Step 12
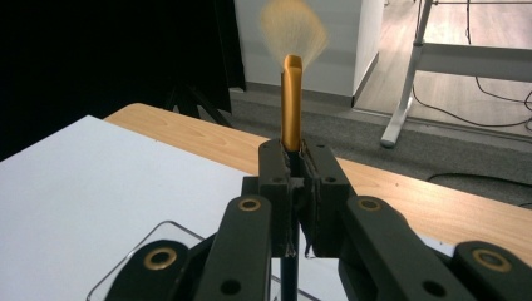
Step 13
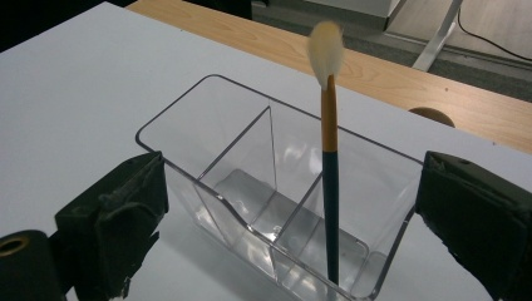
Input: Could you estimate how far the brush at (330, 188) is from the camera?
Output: 0.13 metres
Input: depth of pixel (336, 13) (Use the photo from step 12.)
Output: 1.44 metres
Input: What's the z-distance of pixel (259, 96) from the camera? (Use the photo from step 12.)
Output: 1.91 metres
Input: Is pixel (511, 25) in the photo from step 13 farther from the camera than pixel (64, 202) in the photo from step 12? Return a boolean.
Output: True
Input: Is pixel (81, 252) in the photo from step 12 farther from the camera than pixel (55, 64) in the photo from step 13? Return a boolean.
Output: False
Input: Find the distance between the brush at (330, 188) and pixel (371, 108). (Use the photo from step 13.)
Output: 0.17 metres
